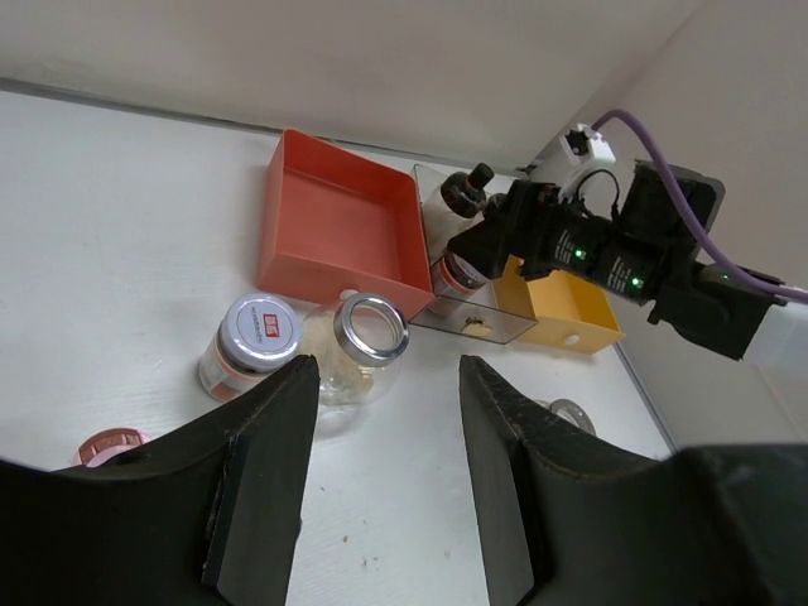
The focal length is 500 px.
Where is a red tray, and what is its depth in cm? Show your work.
Position in the image: (344, 227)
Endpoints: (266, 209), (424, 237)
Apparent size = √((424 − 266)² + (237 − 209)²) = 160 px
Real size ≈ 19.2 cm
Depth = focal length × real size ÷ apparent size = 500 × 19.2 ÷ 160 = 60.0 cm
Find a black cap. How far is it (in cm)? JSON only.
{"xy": [481, 176], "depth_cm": 59.1}
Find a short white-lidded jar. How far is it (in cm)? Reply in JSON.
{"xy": [256, 340], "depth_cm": 37.5}
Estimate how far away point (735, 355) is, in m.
0.39
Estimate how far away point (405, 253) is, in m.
0.63
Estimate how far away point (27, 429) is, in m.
0.35
